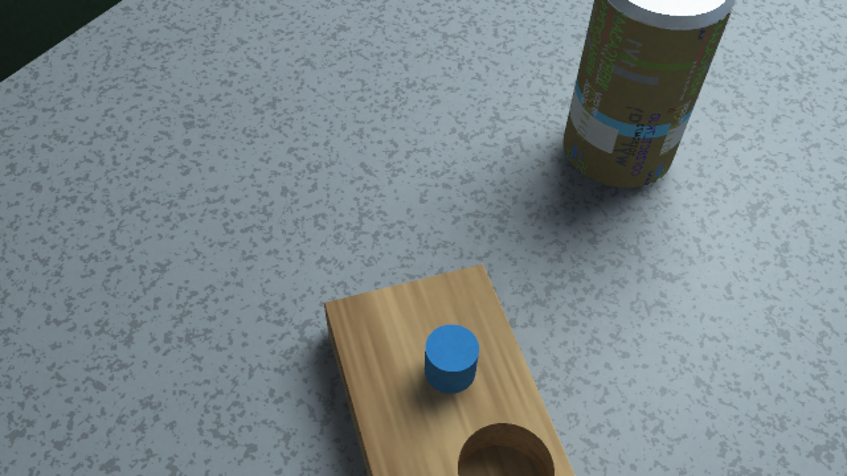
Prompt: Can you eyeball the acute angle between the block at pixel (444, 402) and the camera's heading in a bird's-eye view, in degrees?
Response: 19

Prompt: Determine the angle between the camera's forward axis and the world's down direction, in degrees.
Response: 37

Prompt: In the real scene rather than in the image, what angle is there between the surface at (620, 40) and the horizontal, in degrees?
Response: 90

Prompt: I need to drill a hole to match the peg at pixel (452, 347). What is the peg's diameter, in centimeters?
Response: 2.4

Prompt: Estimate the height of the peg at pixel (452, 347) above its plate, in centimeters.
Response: 2.1

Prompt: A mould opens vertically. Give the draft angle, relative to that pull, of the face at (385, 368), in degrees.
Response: 90

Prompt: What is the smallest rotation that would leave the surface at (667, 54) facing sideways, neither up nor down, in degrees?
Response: 0

